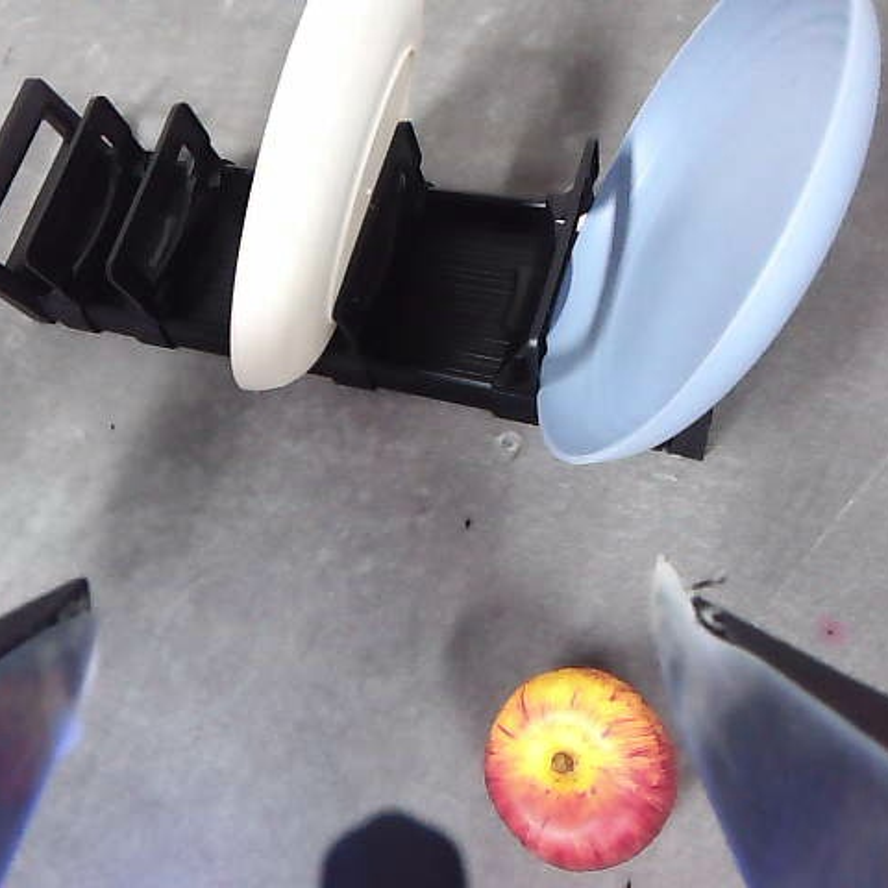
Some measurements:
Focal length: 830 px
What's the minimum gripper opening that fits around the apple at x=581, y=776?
7 cm
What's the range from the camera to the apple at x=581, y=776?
30 cm
